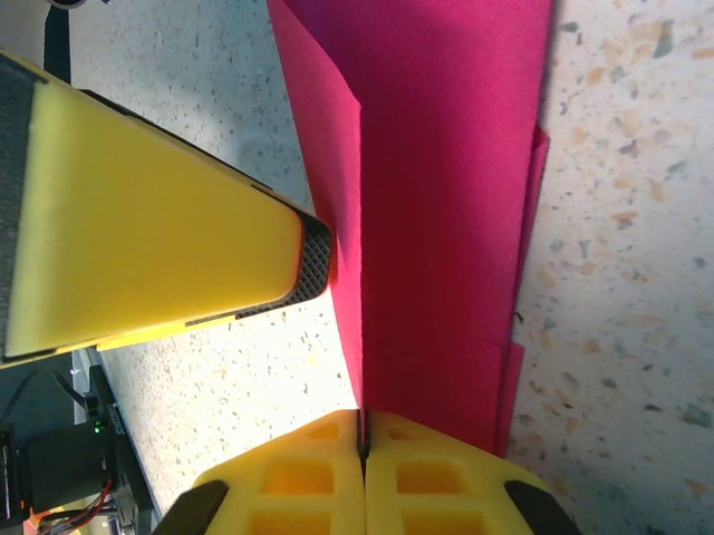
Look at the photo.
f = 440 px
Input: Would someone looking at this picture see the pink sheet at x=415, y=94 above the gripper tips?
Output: yes
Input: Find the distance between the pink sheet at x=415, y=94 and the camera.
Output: about 90 mm
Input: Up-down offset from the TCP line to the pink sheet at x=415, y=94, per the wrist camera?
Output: up: 65 mm
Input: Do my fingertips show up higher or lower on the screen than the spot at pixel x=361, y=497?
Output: higher
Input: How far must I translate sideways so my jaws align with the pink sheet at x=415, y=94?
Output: right: 10 mm
